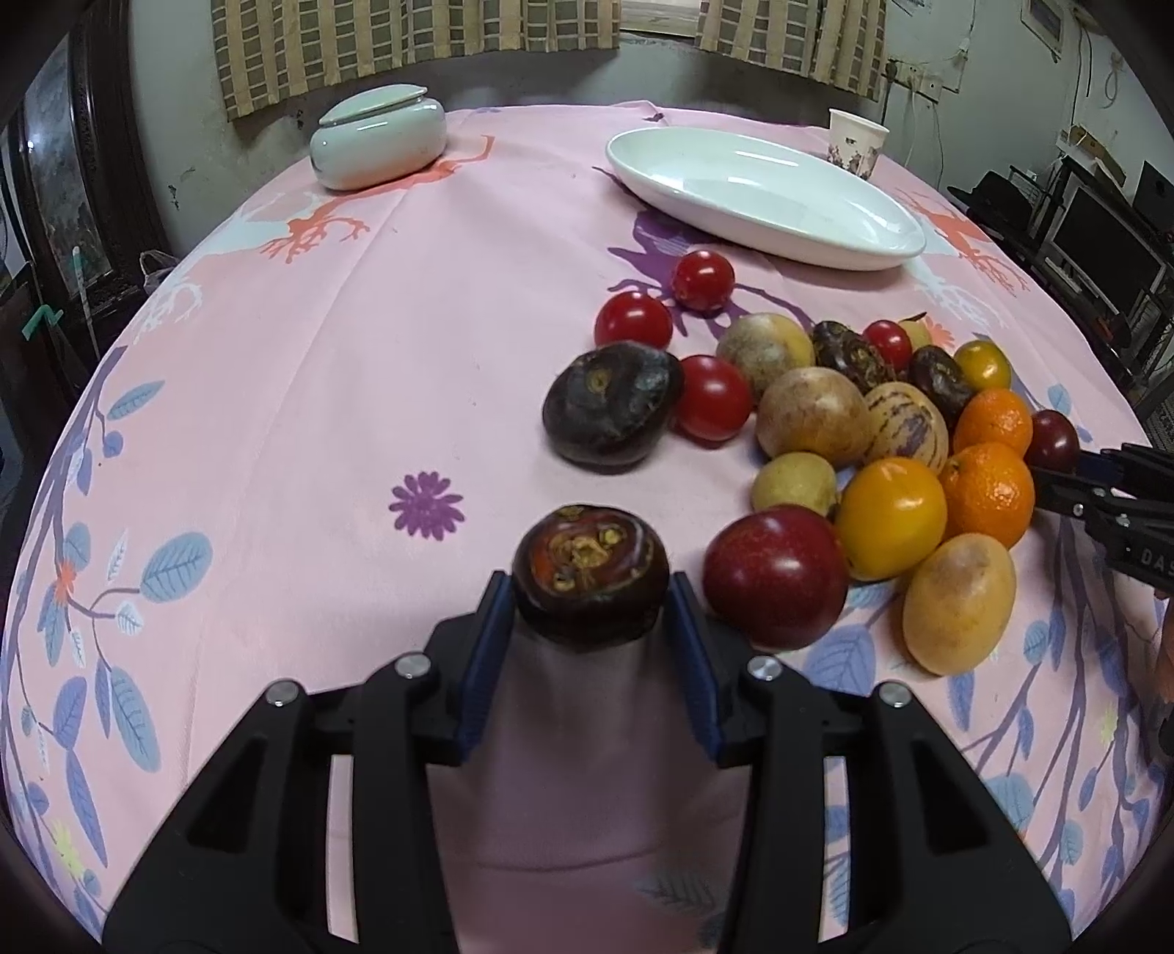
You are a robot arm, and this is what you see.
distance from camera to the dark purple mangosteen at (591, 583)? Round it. 10 centimeters.
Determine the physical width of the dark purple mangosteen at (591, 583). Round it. 4 centimeters.
